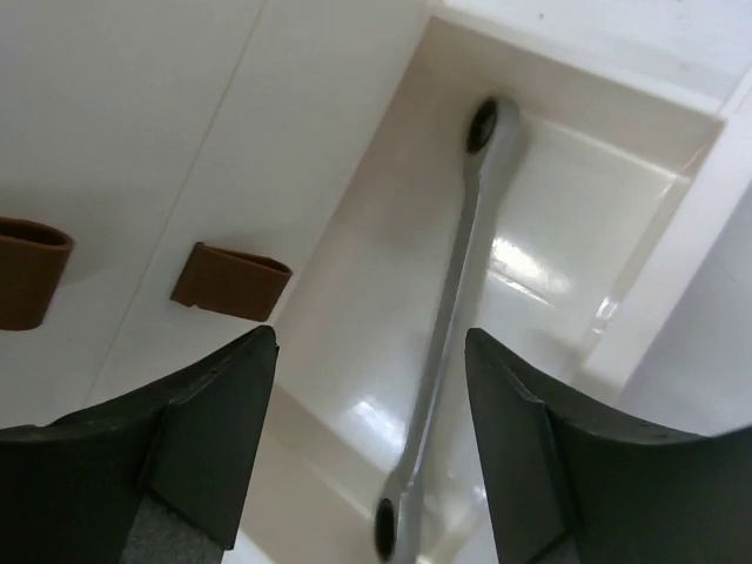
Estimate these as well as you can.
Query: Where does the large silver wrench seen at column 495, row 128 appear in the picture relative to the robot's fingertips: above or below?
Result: In the picture, the large silver wrench seen at column 495, row 128 is above the robot's fingertips.
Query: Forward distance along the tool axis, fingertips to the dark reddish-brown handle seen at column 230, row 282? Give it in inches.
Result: Around 0.5 inches to go.
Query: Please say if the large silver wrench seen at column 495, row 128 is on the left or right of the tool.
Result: Pretty sure it's right.
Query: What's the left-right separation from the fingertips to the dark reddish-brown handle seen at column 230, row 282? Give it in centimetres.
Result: Something like 4.5 centimetres left.
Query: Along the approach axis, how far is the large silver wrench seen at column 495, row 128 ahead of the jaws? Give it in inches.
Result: 4.7 inches in the pointing direction.
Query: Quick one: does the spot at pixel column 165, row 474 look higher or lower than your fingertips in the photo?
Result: The spot at pixel column 165, row 474 is lower in the photo.
